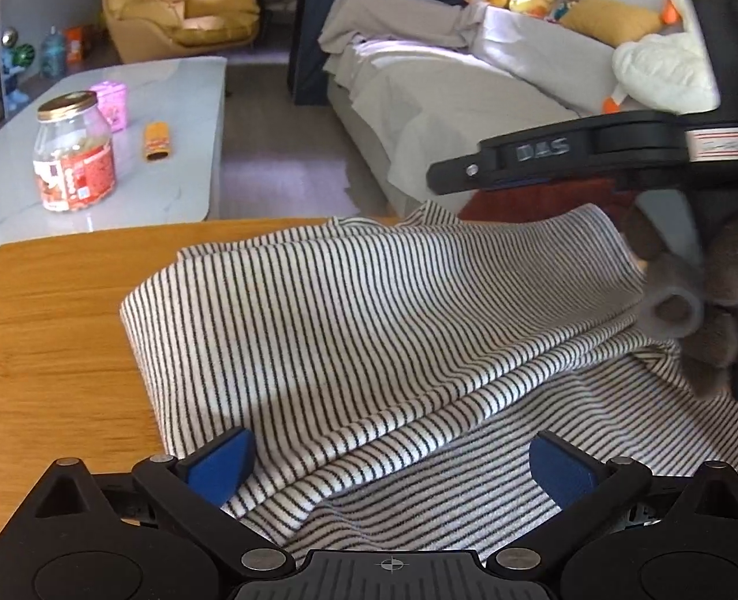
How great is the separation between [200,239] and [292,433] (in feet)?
0.592

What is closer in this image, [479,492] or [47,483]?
[47,483]

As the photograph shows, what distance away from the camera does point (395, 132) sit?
1.116 meters

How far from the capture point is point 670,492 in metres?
0.071

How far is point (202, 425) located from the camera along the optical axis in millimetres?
133

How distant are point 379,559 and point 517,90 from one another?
1438mm

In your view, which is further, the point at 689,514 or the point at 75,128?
the point at 75,128

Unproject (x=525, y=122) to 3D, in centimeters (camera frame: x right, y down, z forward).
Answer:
(38.0, -44.3, 95.2)

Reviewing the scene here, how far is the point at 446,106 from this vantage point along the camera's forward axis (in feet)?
3.156

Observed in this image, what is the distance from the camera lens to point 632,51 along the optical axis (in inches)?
36.71

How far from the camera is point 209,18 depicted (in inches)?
67.61

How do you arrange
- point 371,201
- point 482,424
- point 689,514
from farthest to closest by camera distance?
point 371,201 → point 482,424 → point 689,514

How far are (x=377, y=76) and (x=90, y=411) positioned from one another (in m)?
1.331

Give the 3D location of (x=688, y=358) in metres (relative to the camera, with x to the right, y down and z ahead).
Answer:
(0.119, 0.020, 0.128)

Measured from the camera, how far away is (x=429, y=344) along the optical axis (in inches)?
6.76

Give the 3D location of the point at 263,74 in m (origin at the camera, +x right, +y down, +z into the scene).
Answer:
(-0.737, -1.555, 2.616)

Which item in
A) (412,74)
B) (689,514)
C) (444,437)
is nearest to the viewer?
(689,514)

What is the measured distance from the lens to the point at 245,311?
0.537ft

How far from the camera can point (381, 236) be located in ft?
0.697

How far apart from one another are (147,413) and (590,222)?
0.278 metres

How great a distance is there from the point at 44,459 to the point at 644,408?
0.302 meters

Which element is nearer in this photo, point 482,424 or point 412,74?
point 482,424

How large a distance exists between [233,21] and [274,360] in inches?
92.61
